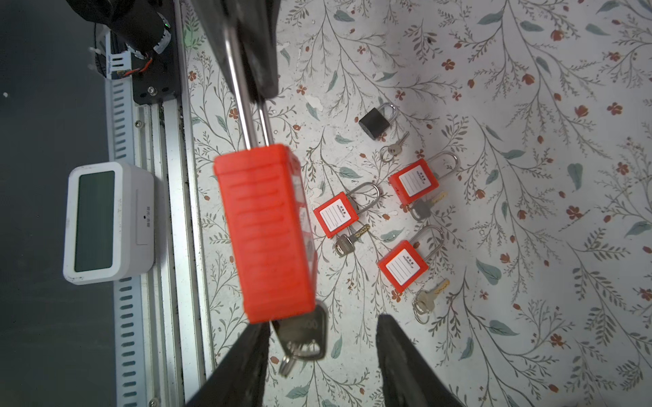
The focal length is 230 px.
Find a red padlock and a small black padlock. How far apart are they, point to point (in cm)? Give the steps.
Red padlock: pixel (401, 265), depth ~ 26.7 cm
Small black padlock: pixel (374, 123), depth ~ 30.5 cm
Gap in the image plane ~ 16.8 cm
Depth gap = 30.5 - 26.7 = 3.8 cm
Straight-line distance = sqrt(gap in the image plane**2 + depth gap**2) = sqrt(16.8**2 + 3.8**2) = 17.2 cm
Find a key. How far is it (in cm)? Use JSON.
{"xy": [342, 246], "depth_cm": 29.2}
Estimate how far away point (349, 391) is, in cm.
26.9
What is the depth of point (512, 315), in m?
0.27
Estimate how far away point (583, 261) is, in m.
0.27
